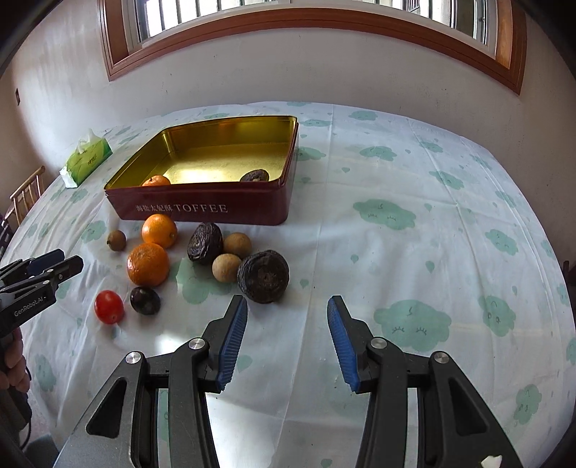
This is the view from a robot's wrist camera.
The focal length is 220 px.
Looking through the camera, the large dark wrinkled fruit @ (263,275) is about 16cm away.
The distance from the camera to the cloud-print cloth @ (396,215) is 22cm.
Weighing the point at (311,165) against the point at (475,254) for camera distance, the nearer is the point at (475,254).
